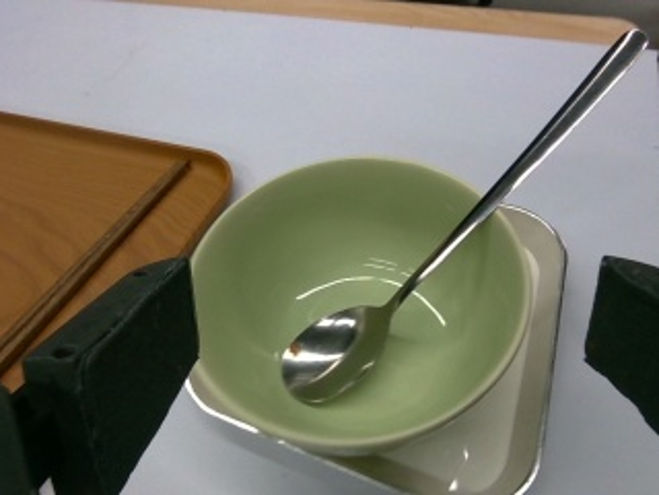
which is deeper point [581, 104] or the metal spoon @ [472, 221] The metal spoon @ [472, 221].
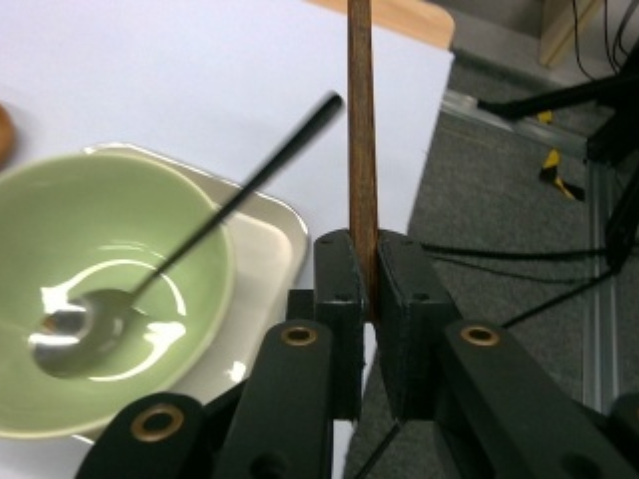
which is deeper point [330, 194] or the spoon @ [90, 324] Point [330, 194].
